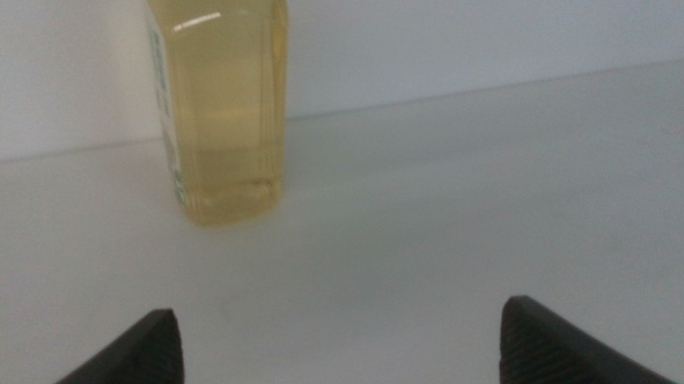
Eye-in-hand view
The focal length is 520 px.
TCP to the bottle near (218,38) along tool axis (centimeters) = 16.4
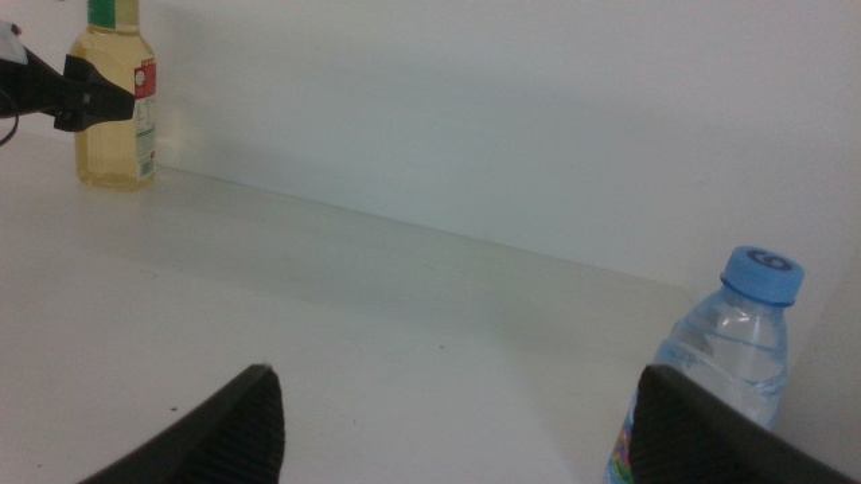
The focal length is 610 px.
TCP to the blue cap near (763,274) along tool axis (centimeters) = 13.3
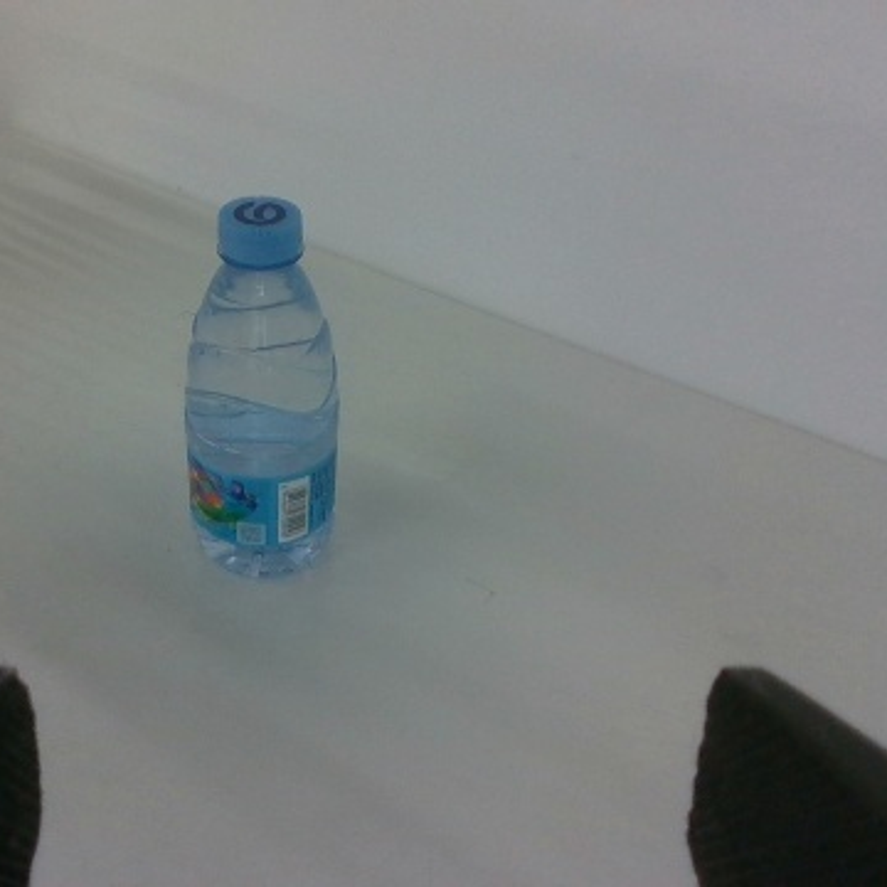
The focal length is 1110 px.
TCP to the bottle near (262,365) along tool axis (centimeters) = 31.0
